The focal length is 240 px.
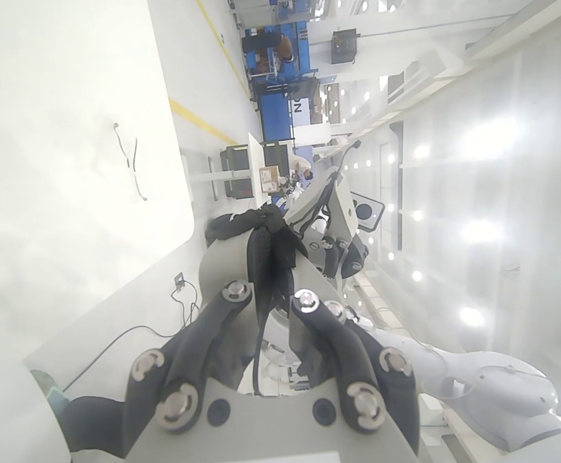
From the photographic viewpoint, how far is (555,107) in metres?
3.163

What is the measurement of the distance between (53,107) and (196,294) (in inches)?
77.55

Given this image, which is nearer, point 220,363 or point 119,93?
point 220,363

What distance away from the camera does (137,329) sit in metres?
1.306

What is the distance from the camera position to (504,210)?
367.7cm

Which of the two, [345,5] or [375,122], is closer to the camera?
[345,5]

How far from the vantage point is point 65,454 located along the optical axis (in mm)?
538

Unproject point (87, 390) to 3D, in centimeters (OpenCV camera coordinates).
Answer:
(-78.9, 65.2, 97.7)

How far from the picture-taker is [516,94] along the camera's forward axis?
356.6 cm

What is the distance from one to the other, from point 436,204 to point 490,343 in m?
2.460

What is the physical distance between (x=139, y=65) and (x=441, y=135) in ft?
18.081

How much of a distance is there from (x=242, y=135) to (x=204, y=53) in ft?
5.051

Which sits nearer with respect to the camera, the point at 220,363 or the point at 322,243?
the point at 220,363

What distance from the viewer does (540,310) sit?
10.806 feet

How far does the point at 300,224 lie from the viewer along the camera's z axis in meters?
0.179

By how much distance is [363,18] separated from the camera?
4.592m

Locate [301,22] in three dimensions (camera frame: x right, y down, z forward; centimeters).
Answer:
(39.3, -402.4, 485.3)

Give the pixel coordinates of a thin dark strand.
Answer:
(135, 150)
